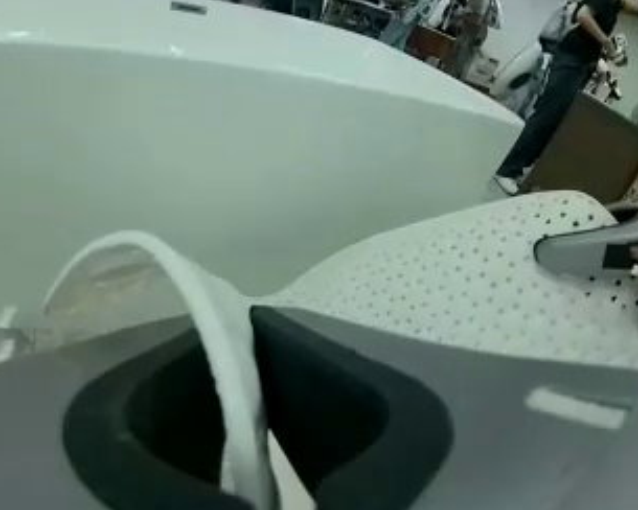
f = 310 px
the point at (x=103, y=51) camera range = 22.8 centimeters
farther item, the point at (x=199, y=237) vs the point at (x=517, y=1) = The point at (x=517, y=1)
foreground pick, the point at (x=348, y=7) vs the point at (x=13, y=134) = The point at (x=13, y=134)
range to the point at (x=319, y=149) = 47.5 centimeters
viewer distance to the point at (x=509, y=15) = 487.3 centimeters
